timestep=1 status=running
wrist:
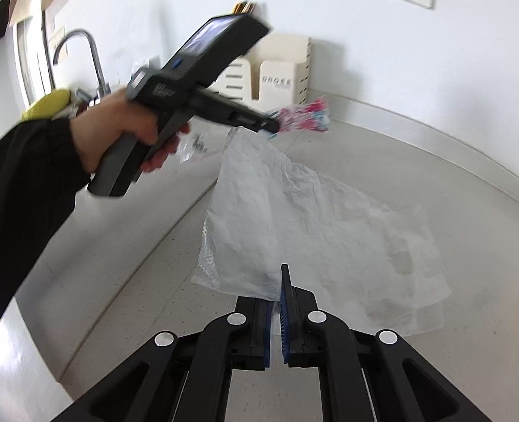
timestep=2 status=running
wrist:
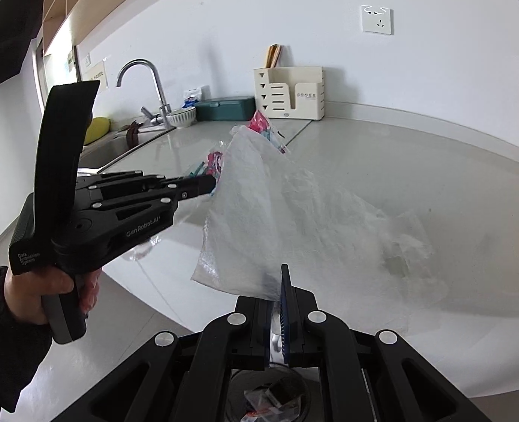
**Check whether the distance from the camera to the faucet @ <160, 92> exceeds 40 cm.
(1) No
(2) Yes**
2

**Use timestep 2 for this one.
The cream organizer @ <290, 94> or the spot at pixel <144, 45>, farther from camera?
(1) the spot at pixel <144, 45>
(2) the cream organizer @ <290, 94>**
1

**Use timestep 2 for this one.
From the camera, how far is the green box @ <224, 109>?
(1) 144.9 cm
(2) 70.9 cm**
2

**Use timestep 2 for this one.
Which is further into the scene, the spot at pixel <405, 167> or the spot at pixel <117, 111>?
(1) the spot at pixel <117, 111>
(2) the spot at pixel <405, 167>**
1

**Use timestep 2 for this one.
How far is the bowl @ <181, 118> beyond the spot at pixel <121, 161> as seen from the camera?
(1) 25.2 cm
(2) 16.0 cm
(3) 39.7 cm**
2

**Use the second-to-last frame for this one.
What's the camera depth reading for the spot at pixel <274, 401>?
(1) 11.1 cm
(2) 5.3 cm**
1

